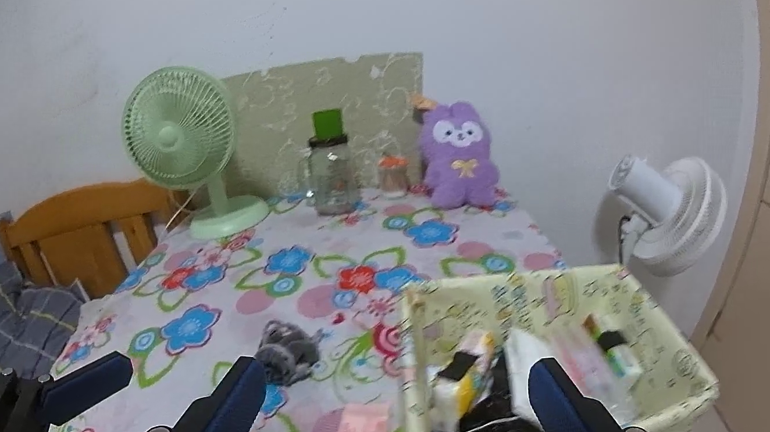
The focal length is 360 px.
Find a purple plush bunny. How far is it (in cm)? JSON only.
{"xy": [462, 176], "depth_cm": 61.1}
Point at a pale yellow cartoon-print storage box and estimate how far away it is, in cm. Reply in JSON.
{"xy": [676, 388], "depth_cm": 18.3}
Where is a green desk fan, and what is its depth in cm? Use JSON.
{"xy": [178, 121], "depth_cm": 45.3}
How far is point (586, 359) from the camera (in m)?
0.229
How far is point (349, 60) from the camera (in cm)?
62.9
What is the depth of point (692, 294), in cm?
95.9
